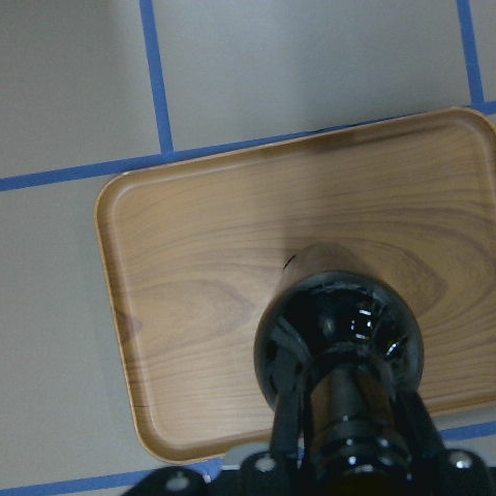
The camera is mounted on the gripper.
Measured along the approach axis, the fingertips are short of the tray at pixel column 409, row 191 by 0.22 meters.
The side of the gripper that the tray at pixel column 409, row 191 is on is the right.
